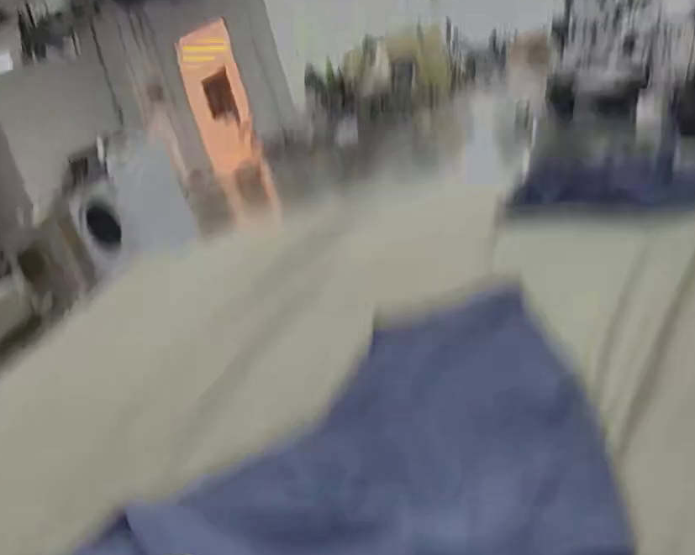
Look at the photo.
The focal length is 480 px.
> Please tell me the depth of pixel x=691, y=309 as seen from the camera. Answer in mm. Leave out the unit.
391
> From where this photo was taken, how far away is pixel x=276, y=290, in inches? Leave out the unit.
31.7
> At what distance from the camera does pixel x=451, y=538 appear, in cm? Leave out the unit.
27.3
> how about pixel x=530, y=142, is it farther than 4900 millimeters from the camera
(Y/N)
N
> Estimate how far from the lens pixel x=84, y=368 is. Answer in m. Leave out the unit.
0.824
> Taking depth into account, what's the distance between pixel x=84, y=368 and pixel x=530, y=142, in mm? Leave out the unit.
3733
